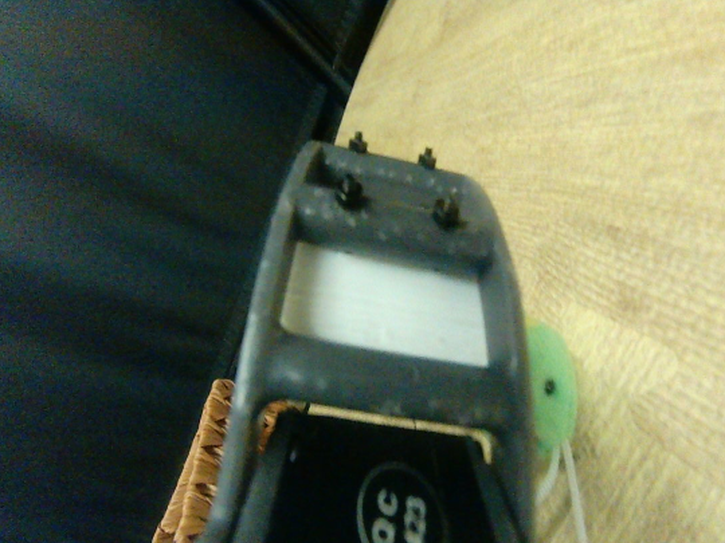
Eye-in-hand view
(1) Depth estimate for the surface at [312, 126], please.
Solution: 0.493 m
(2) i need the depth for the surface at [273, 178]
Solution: 0.482 m
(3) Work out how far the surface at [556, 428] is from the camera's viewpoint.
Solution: 0.119 m
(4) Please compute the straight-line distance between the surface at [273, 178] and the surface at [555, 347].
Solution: 0.409 m
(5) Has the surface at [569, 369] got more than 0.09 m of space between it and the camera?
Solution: Yes
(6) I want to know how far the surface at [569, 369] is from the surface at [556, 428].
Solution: 0.016 m
